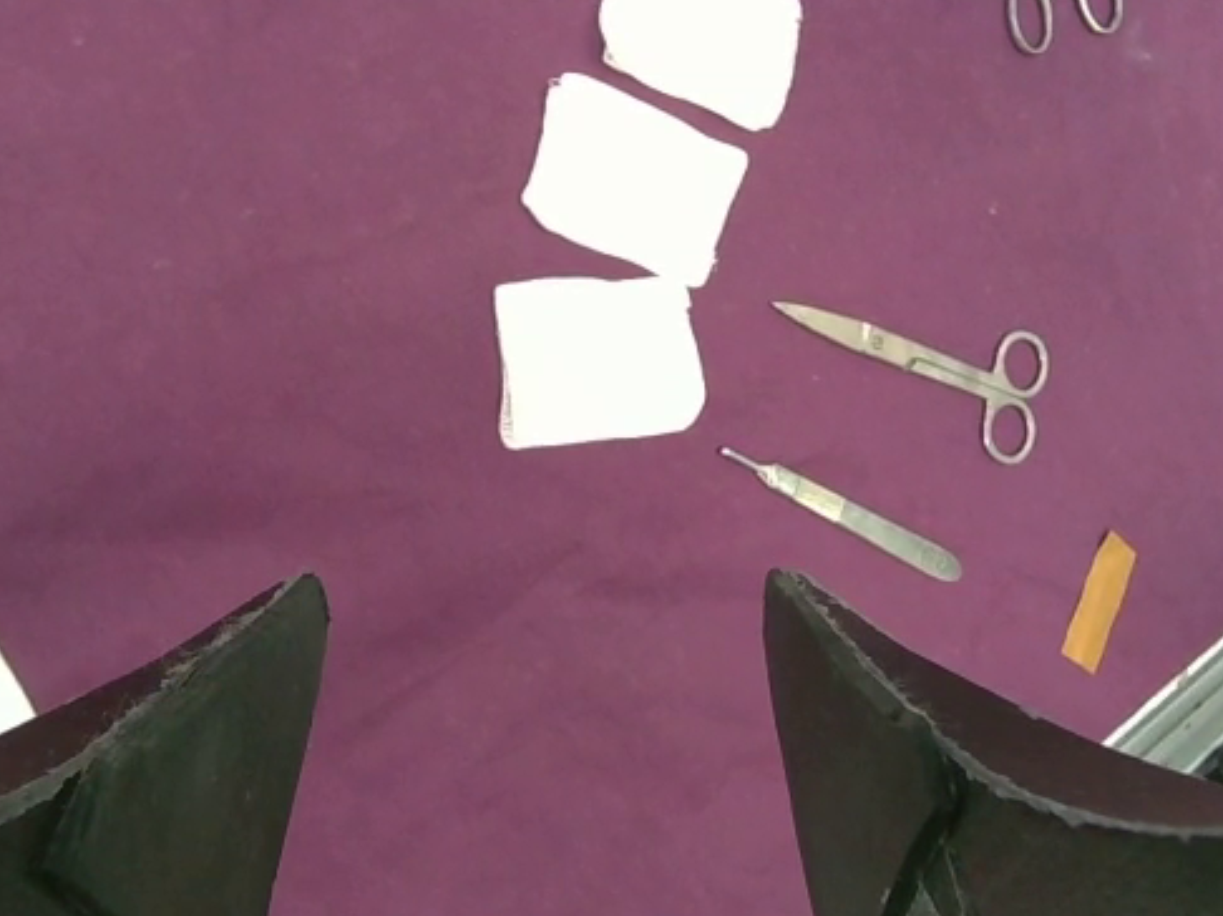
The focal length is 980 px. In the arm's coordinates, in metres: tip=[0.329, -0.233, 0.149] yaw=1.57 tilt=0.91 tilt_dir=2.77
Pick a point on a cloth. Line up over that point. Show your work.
Cloth: pixel (162, 101)
Going straight down, the gripper lands at: (354, 505)
Error right in the image ~ -0.049 m
Error up in the image ~ 0.102 m
Image right, in the arm's axes = (cos(yaw), sin(yaw)) = (cos(1.57), sin(1.57)) = (0.001, 1.000)
Image up, in the arm's axes = (-sin(yaw), cos(yaw)) = (-1.000, 0.001)
Move = error right * image right + error up * image up = -0.049 * (0.001, 1.000) + 0.102 * (-1.000, 0.001) = (-0.102, -0.049) m
Goal = tip + move = (0.329, -0.233) + (-0.102, -0.049) = (0.227, -0.282) m
Length of the move = sqrt((-0.102)**2 + (-0.049)**2) = 0.113 m
Lined up to begin with (within 0.02 m)? 0.113 >= 0.02, so no
